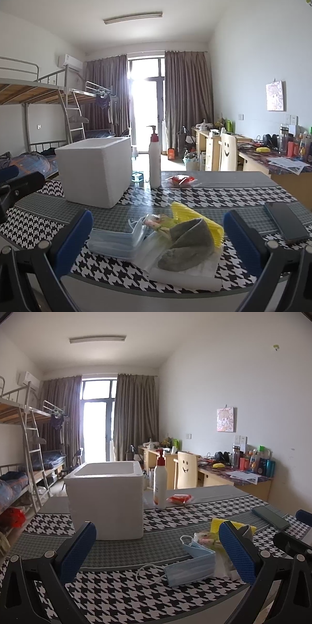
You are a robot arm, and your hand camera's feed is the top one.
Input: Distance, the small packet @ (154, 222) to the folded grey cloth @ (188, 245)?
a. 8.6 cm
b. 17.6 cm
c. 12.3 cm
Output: a.
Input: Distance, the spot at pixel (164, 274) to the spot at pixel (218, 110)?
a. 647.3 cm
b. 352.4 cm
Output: b.
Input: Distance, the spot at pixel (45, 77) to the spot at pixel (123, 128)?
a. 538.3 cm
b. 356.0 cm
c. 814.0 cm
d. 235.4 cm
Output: d.
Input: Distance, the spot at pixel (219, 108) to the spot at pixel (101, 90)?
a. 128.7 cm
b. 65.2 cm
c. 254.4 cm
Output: c.
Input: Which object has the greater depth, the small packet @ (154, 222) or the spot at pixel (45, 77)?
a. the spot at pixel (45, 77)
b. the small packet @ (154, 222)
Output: a.
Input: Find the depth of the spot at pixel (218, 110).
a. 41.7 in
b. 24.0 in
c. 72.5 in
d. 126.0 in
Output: d.
